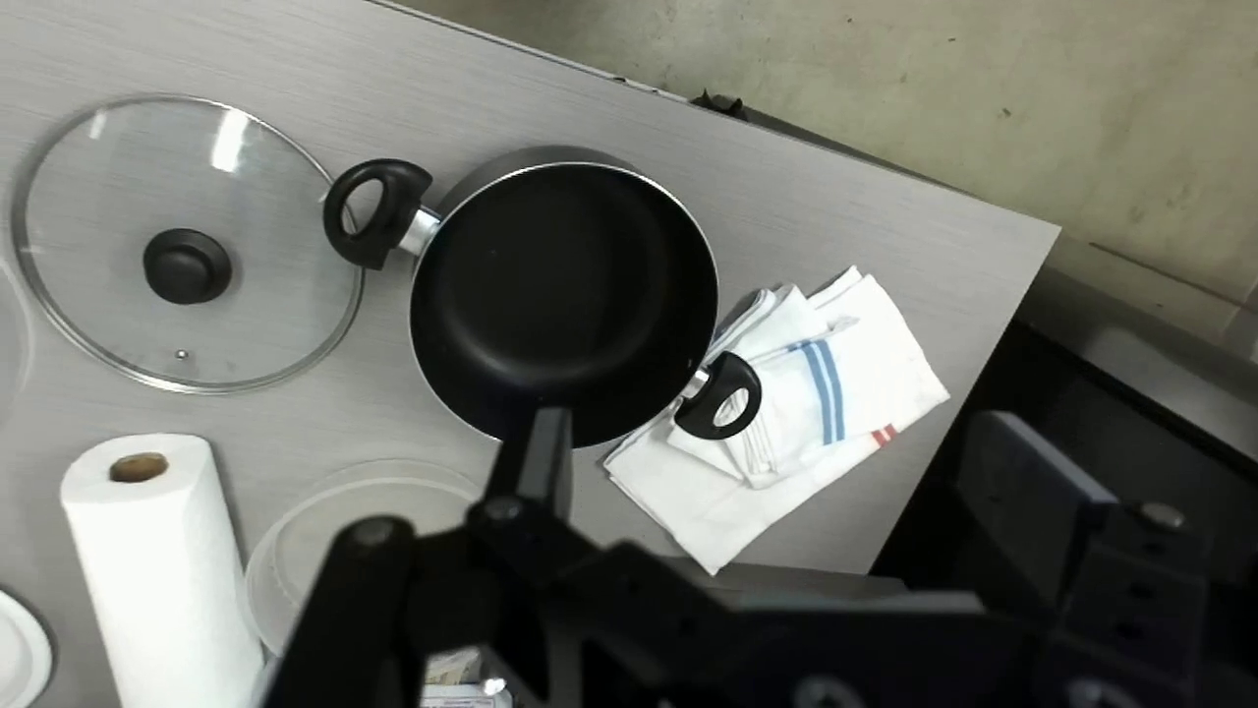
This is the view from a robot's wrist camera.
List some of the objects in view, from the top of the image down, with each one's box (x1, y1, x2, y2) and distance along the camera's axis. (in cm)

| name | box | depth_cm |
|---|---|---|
| glass pot lid | [12, 95, 364, 393] | 53.4 |
| black cooking pot | [323, 147, 761, 446] | 63.6 |
| white folded towel | [603, 270, 947, 574] | 78.9 |
| white paper towel roll | [61, 435, 262, 708] | 56.0 |
| white plate | [245, 459, 482, 656] | 70.6 |

